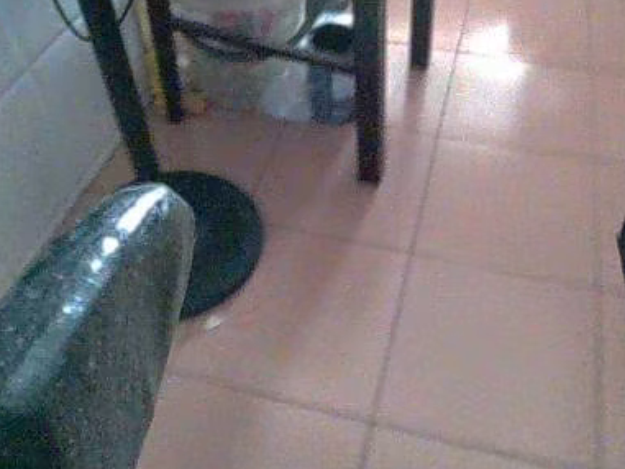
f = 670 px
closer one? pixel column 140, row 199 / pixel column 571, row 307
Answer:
pixel column 140, row 199
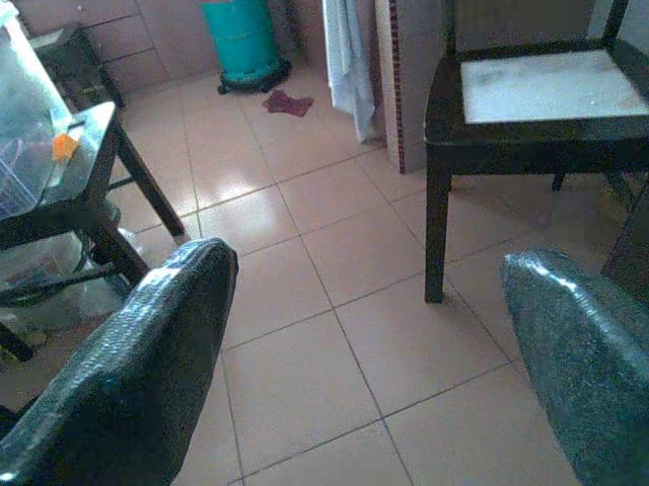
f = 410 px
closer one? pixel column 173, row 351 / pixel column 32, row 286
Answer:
pixel column 173, row 351
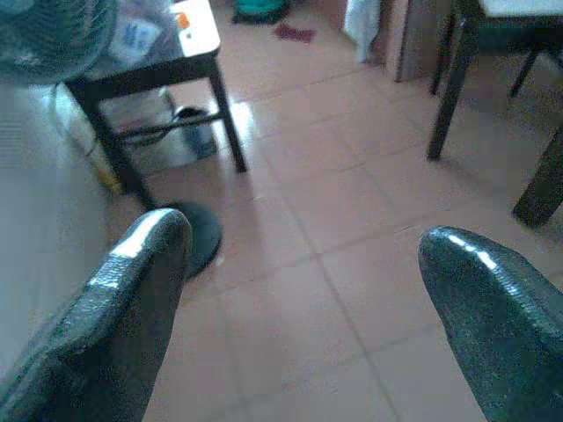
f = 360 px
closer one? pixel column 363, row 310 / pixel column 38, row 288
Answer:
pixel column 38, row 288
